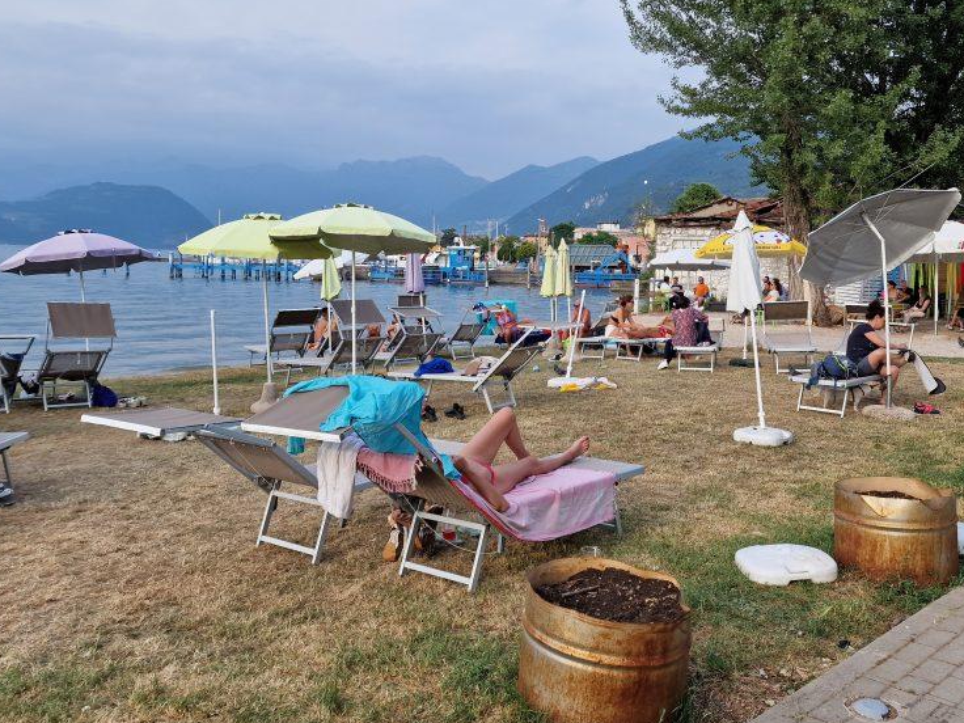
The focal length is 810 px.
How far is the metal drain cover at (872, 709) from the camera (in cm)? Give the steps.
Endpoints: (848, 704), (897, 714)
Physical size ≈ 16.4 cm
Size in the image = √((897 - 848)² + (714 - 704)²) = 50 px
Distance = focal length × physical size / size in the image = 810 × 16.4 / 50 = 265.7 cm
